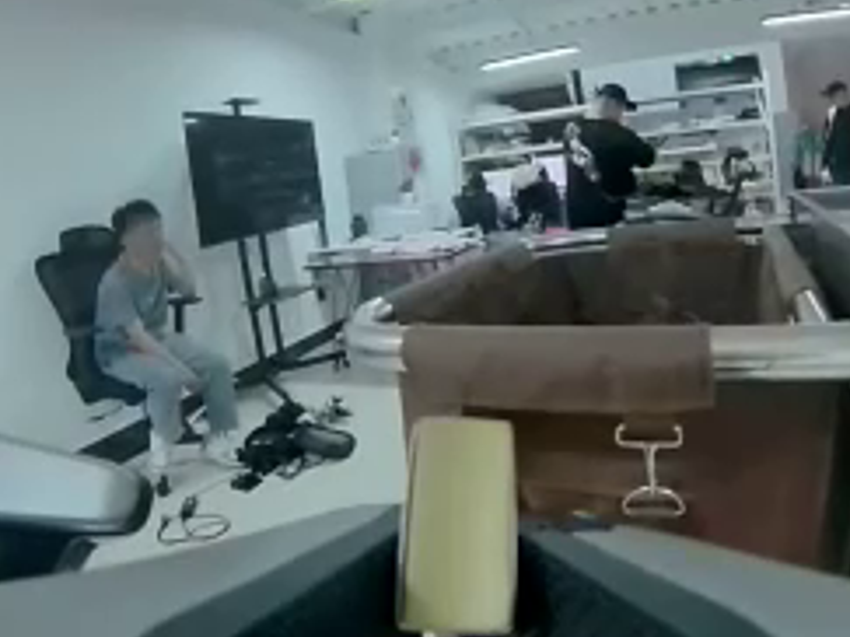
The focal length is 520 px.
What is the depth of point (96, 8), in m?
2.631
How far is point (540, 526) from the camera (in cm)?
9.4
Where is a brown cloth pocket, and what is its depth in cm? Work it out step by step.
Pixel: (610, 369)
Opposite edges: (555, 328), (559, 415)
Size in pixels = sqrt((559 - 555)^2 + (415 - 328)^2) = 87 px
Physical size: about 4.2 cm
Depth = focal length * physical size / size in pixels = 520 * 4.2 / 87 = 25.1 cm
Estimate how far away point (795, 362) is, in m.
0.195
